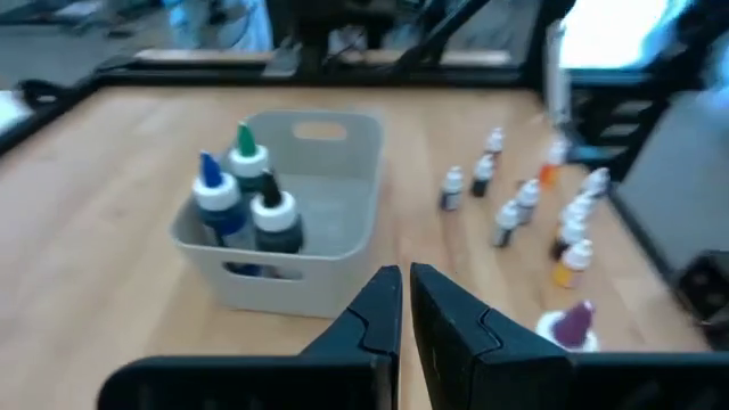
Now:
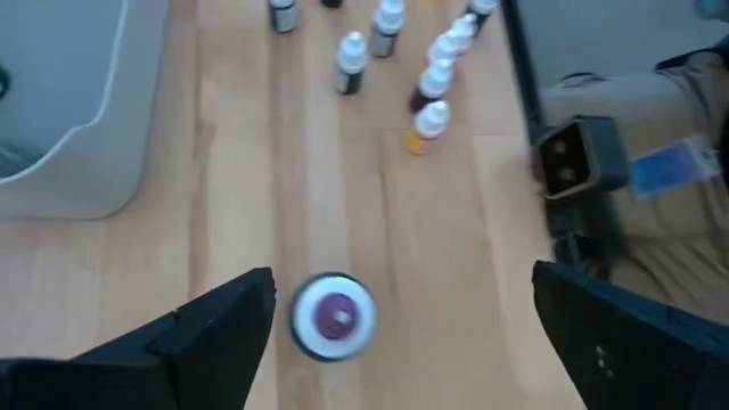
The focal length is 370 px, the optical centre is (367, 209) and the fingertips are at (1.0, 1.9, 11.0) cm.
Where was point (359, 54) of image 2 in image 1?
[513, 214]
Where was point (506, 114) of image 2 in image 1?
[634, 265]
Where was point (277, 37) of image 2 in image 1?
[445, 213]
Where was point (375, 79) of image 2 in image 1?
[520, 237]
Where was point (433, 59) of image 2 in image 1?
[567, 219]
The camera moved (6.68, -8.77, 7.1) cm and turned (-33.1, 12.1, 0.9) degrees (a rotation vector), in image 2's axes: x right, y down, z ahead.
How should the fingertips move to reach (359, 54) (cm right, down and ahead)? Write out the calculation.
Same point in image 1: (513, 214)
Lens distortion: small
With the camera's turn undone = (513, 214) rotated by (33.1, -12.1, -0.9) degrees = (442, -20)
Parallax in x = 442 − 359 = 83 px
Pixels from centre = 442 − 367 = 75 px
Depth = (focal length × move right − pixels from centre × move ahead) ÷ parallax = (370 × 6.68 − 75 × 7.1) ÷ 83 = (2471.6 − 532.5) ÷ 83 = 1939.1 ÷ 83 = 23.4 cm
Right of the camera = (x − centre x) × depth ÷ focal length = (359 − 367) × 23.4 ÷ 370 = -0.5 cm
Down from the camera = (y − centre y) × depth ÷ focal length = (54 − 209) × 23.4 ÷ 370 = -9.8 cm
Offset = (right, down, depth) − fingertips = (-0.5, -9.8, 23.4) − (1.0, 1.9, 11.0) = (-1.5, -11.7, 12.4) cm
Would the fingertips close on that exact spot? no
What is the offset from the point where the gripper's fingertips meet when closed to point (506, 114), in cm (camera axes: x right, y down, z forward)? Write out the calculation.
Same point in image 1: (634, 265)
Lens distortion: small
With the camera's turn undone = (634, 265) rotated by (33.1, -12.1, -0.9) degrees = (544, 43)
Parallax in y = 43 − 114 = -71 px
Pixels from centre = 43 − 209 = -166 px
Depth = (focal length × move down − pixels from centre × move ahead) ÷ parallax = (370 × (-8.77) − (-166) × 7.1) ÷ (-71) = (-3244.9 − (-1178.6)) ÷ (-71) = -2066.3 ÷ (-71) = 29.1 cm
Right of the camera = (x − centre x) × depth ÷ focal length = (506 − 367) × 29.1 ÷ 370 = 10.9 cm
Down from the camera = (y − centre y) × depth ÷ focal length = (114 − 209) × 29.1 ÷ 370 = -7.5 cm
Offset = (right, down, depth) − fingertips = (10.9, -7.5, 29.1) − (1.0, 1.9, 11.0) = (9.9, -9.4, 18.1) cm
Would the fingertips close on that exact spot? no
